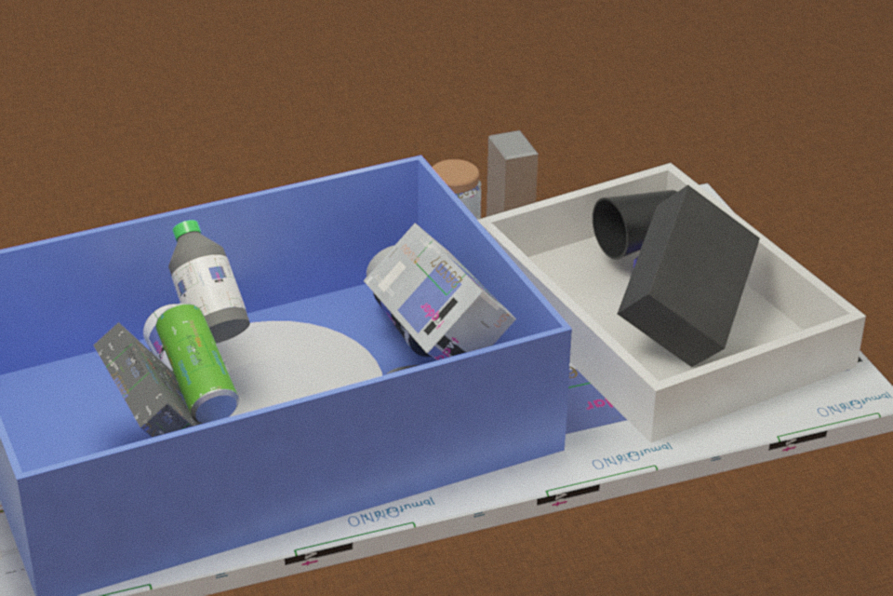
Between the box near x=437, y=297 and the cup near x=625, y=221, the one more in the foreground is the box.
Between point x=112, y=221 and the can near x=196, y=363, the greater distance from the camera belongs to point x=112, y=221.
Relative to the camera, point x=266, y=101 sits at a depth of 4.56m.
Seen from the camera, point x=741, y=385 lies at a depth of 2.01m.
